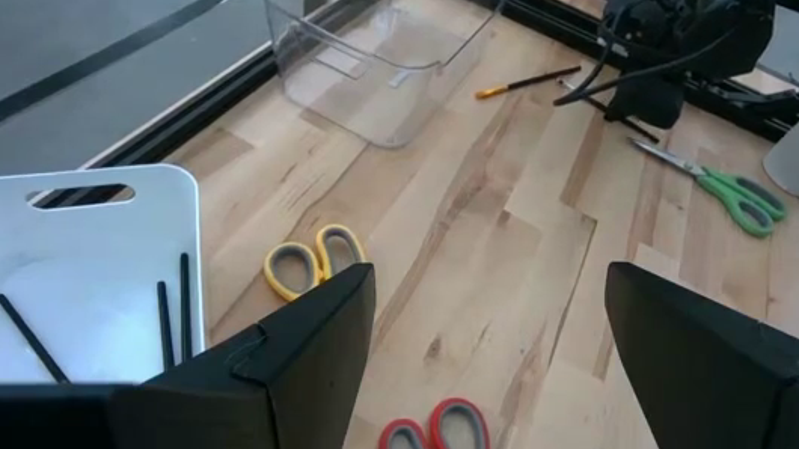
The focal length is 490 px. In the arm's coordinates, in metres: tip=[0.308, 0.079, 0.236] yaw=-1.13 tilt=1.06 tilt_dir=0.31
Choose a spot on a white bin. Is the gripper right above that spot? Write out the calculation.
White bin: pixel (86, 252)
Spot straight below the gripper: below the picture
Error right in the picture: about -0.221 m
Error up in the picture: about 0.134 m
Picture right, in the arm's axes = (cos(yaw), sin(yaw)) = (cos(-1.13), sin(-1.13)) = (0.427, -0.904)
Picture up, in the arm's axes = (-sin(yaw), cos(yaw)) = (0.904, 0.427)
Move = error right * picture right + error up * picture up = -0.221 * (0.427, -0.904) + 0.134 * (0.904, 0.427) = (0.027, 0.257) m
New position = tip + move = (0.308, 0.079) + (0.027, 0.257) = (0.335, 0.336) m
Length of the move = sqrt(0.027^2 + 0.257^2) = 0.258 m
Lined up (within 0.02 m)? 0.258 >= 0.02, so no
